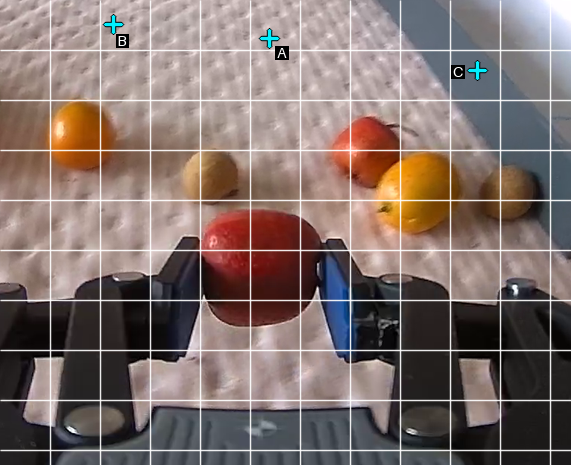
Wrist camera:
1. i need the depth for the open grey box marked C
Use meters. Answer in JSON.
{"estimate_m": 0.287}
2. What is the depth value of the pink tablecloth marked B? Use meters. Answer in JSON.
{"estimate_m": 0.347}
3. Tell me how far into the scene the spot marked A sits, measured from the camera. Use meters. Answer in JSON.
{"estimate_m": 0.347}
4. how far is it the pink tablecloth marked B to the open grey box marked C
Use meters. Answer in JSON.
{"estimate_m": 0.235}
